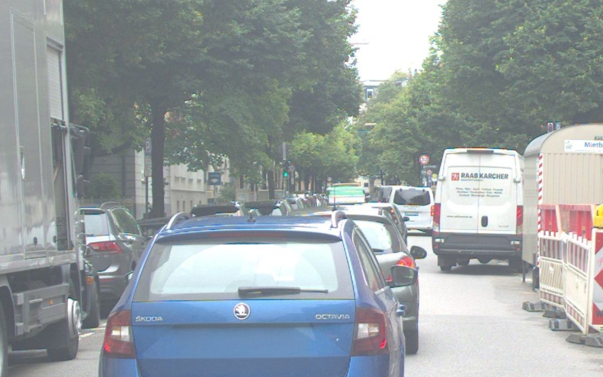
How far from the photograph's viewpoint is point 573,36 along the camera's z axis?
146 feet

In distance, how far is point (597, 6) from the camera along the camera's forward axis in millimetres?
44637

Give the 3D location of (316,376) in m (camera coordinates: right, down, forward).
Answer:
(0.08, 0.98, 9.96)

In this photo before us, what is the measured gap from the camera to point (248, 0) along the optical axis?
35.4 meters

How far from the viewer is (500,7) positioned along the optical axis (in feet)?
151

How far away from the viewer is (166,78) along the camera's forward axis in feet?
143

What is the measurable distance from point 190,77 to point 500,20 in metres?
10.2

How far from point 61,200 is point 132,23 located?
13066 millimetres

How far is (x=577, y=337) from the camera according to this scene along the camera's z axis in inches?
839

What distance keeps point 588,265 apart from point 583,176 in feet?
33.1

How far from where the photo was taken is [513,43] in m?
45.4

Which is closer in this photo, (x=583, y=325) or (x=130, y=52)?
(x=583, y=325)

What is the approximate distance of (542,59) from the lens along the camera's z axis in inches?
1753

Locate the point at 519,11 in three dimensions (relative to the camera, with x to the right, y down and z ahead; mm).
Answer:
(5291, -4263, 45788)

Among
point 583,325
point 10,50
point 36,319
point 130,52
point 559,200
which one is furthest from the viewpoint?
point 130,52

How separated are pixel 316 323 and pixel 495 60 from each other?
36820mm

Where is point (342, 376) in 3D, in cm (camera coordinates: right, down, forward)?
(22, 98, 996)

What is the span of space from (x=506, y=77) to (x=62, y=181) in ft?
100

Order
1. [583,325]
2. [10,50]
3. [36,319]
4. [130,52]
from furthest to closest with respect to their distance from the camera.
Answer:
[130,52] → [583,325] → [36,319] → [10,50]

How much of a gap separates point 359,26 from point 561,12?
4816mm

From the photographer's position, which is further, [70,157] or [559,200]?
[559,200]

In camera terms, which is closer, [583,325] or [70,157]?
[70,157]

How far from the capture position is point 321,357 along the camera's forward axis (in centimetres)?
997
